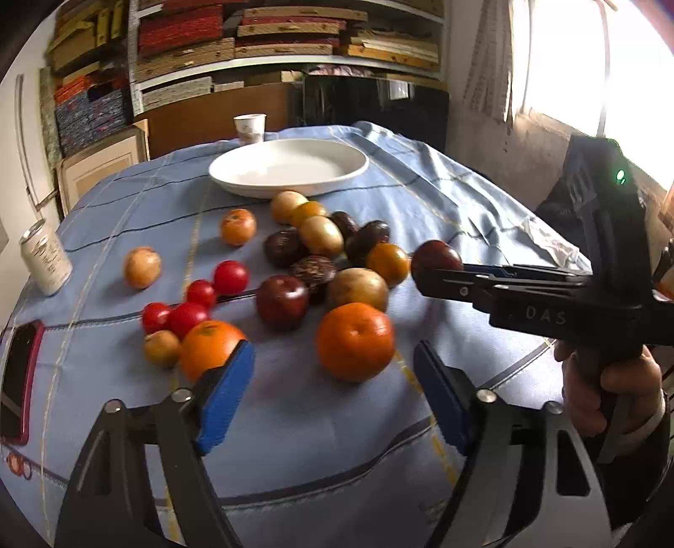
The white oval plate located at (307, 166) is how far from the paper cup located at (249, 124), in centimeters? Close to 21.6 centimeters.
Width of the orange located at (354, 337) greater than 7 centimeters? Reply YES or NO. NO
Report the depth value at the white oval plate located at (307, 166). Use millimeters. Its depth is about 441 millimeters.
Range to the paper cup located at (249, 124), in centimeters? About 49.8 centimeters from the camera.
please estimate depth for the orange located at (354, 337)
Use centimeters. 13.9 centimeters from the camera.
